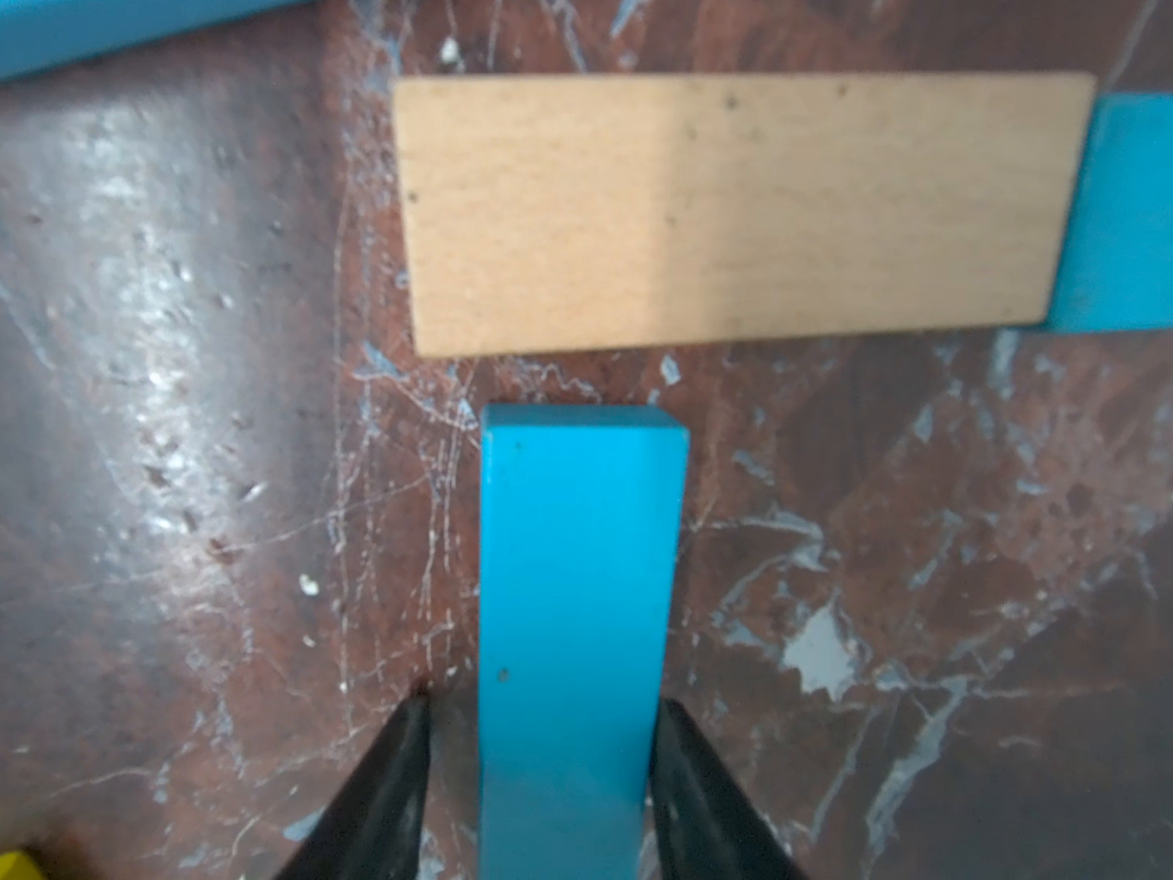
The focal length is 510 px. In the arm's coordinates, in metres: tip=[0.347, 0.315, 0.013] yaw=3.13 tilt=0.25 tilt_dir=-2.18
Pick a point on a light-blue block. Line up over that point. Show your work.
Light-blue block: pixel (580, 469)
Spot straight below the gripper: (542, 715)
Error right in the image ≈ 0.003 m
Error up in the image ≈ 0.049 m
Image right, in the arm's axes = (cos(yaw), sin(yaw)) = (cos(3.13), sin(3.13)) = (-1.000, 0.012)
Image up, in the arm's axes = (-sin(yaw), cos(yaw)) = (-0.012, -1.000)
Move = error right × image right + error up × image up = 0.003 × (-1.000, 0.012) + 0.049 × (-0.012, -1.000) = (-0.004, -0.049) m
Target = tip + move = (0.347, 0.315) + (-0.004, -0.049) = (0.343, 0.266) m
Distance to move = √((-0.004)² + (-0.049)²) = 0.049 m
Lined up before moving (within 0.02 m)? 0.049 ≥ 0.02, so no
